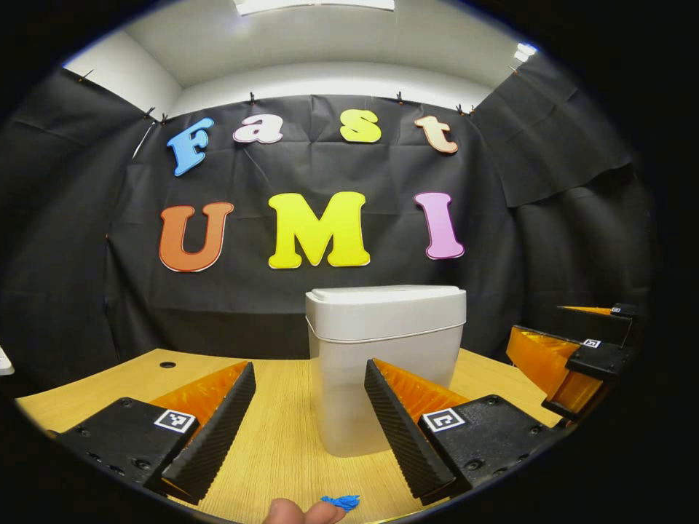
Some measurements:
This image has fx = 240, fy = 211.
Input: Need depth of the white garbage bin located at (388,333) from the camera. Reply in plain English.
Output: Approximately 0.202 m.
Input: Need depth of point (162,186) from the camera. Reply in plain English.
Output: Approximately 0.648 m.
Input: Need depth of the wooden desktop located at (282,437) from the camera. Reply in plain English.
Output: Approximately 0.259 m.
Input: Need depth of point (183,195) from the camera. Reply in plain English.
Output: Approximately 0.679 m.
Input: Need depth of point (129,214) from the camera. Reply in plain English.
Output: Approximately 0.559 m.
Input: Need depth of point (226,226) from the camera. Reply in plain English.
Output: Approximately 0.688 m.
